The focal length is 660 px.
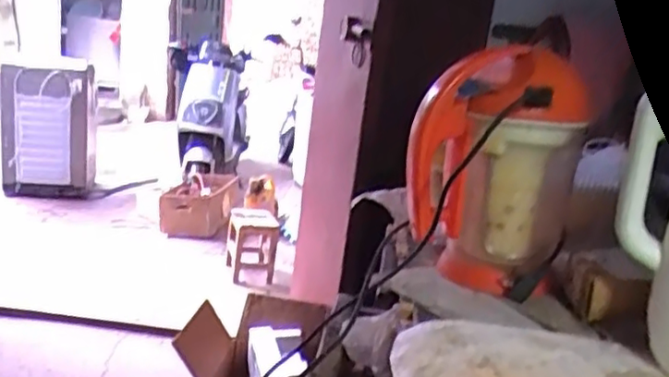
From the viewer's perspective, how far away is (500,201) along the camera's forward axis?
814 mm

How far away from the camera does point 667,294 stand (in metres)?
0.640

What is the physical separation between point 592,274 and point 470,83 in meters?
0.264

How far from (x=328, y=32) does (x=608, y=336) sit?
4.338 ft

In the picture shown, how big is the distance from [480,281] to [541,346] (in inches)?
7.39

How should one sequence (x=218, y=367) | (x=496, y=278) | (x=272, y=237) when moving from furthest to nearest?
(x=272, y=237) > (x=218, y=367) > (x=496, y=278)

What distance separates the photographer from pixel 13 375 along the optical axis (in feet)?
6.314

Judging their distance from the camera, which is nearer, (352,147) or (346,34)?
(346,34)

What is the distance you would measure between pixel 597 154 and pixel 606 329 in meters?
0.501

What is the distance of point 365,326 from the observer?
757mm

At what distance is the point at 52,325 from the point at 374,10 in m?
1.455

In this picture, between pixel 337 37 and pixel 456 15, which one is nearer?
pixel 456 15

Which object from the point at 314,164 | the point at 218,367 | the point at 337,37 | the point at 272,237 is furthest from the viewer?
the point at 272,237

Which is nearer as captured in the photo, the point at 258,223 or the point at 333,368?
the point at 333,368

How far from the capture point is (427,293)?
2.663ft

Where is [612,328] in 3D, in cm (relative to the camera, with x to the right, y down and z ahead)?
(30.1, 15.2, 71.8)

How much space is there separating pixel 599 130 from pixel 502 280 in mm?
589

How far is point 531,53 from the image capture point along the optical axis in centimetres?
82.3

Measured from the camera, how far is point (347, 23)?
162.8 centimetres

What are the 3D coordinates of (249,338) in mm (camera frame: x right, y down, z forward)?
(-194, 345, 1524)

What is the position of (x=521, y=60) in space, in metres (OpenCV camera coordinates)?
(0.234, -0.160, 0.830)

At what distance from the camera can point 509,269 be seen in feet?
2.622

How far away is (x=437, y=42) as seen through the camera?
1.572m
